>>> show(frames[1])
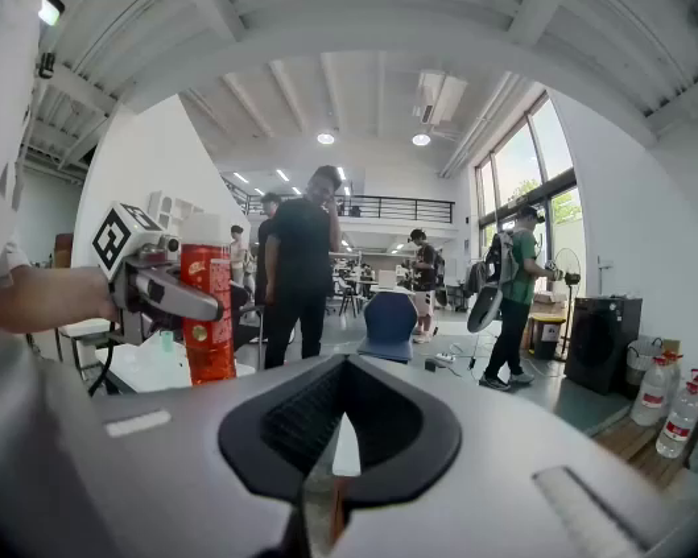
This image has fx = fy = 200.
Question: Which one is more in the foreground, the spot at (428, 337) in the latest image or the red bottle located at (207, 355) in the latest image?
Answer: The red bottle located at (207, 355) in the latest image is closest.

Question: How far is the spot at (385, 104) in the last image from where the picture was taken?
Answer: 433 cm.

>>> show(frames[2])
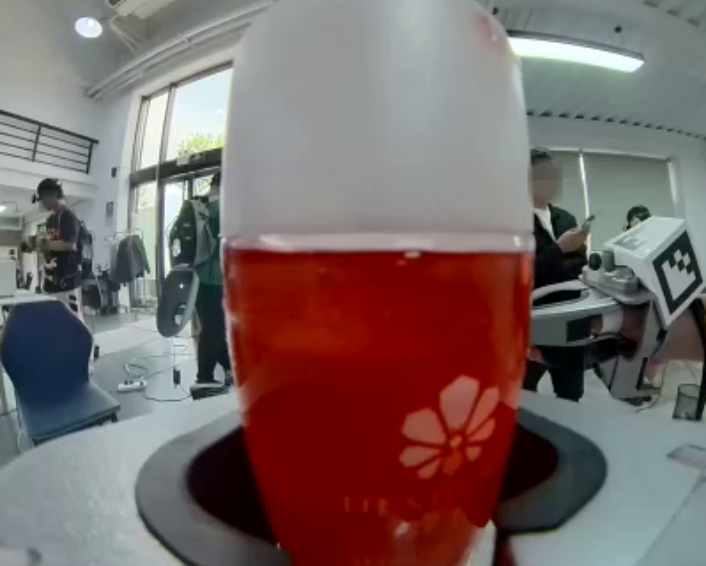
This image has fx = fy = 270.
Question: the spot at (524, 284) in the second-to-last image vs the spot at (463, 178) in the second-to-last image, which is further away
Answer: Farther: the spot at (463, 178) in the second-to-last image

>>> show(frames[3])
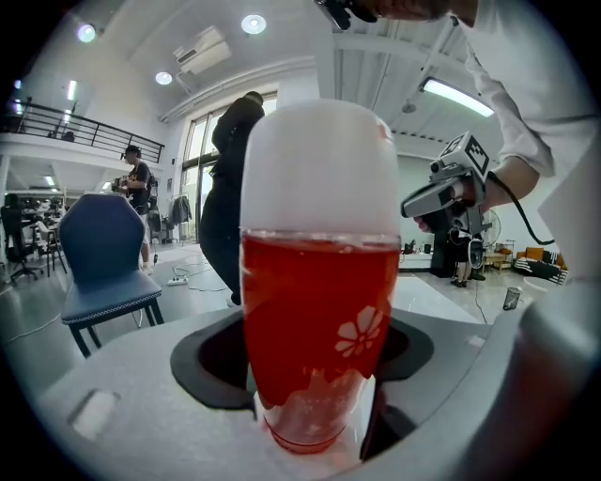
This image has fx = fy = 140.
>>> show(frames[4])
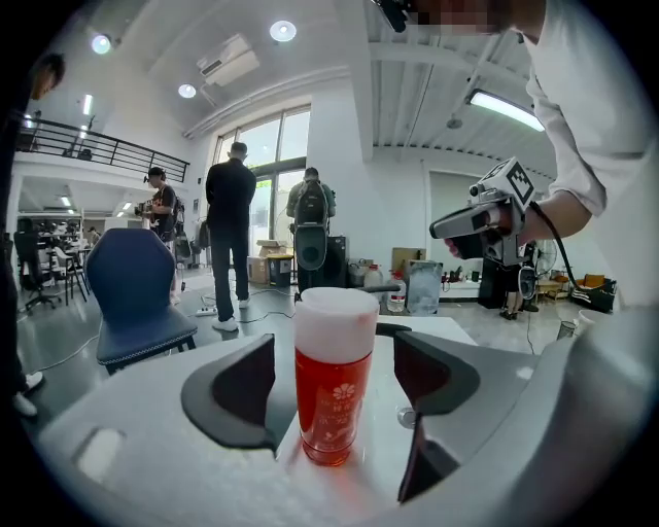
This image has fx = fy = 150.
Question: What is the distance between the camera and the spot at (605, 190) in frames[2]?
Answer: Close to 271 cm.

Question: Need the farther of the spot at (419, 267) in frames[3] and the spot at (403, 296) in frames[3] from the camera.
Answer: The spot at (419, 267) in frames[3] sits farther back.

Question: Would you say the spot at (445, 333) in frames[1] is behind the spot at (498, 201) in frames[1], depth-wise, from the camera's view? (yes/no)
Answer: No.

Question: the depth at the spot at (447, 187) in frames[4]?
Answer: The spot at (447, 187) in frames[4] sits about 250 cm away.

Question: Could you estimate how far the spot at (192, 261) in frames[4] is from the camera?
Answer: 368 cm from the camera.

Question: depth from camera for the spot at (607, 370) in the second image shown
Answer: Depth: 19 cm.

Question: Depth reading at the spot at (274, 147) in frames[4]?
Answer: Roughly 332 cm from the viewpoint.

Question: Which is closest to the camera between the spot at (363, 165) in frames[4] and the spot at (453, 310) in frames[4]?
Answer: The spot at (453, 310) in frames[4] is closer to the camera.

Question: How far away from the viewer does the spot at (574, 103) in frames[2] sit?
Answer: Around 228 cm.

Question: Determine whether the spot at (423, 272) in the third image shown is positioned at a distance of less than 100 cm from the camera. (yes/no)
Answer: No.

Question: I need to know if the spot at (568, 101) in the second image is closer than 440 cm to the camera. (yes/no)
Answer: Yes.

